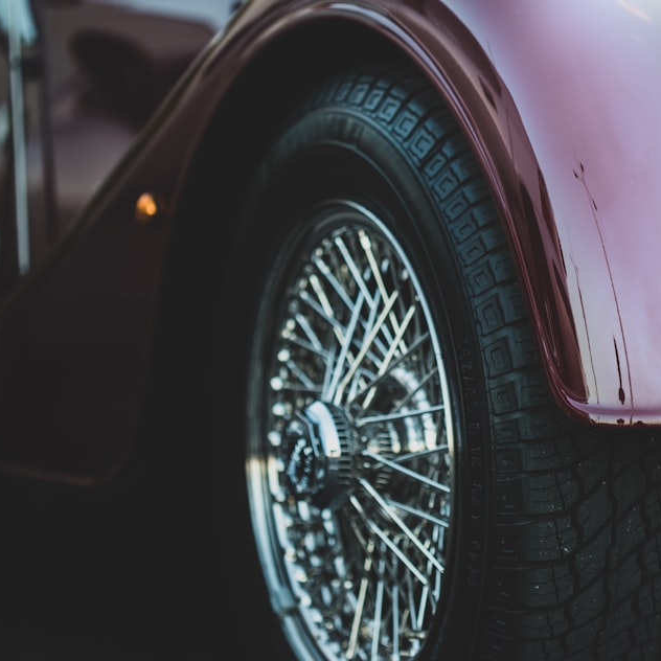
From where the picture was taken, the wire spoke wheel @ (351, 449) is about one hundred thirty-eight centimetres away.
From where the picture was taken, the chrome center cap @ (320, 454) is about one hundred thirty-nine centimetres away.
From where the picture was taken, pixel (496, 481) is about one hundred nineteen centimetres away.
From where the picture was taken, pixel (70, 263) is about one hundred seventy-three centimetres away.
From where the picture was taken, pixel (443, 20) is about one hundred twenty-three centimetres away.
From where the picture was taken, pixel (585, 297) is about one hundred thirteen centimetres away.
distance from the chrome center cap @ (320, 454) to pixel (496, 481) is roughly twenty-four centimetres
